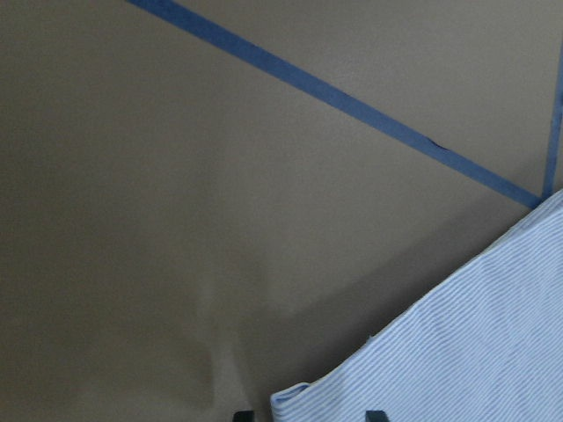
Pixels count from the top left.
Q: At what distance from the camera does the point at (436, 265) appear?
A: 218 millimetres
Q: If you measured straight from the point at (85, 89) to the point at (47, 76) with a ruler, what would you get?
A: 14 millimetres
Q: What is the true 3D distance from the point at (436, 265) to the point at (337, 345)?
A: 71 millimetres
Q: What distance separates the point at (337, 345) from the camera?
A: 190 millimetres
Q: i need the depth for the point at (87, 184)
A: 153 millimetres
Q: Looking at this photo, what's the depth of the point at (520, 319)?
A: 233 millimetres
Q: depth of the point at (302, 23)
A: 195 millimetres
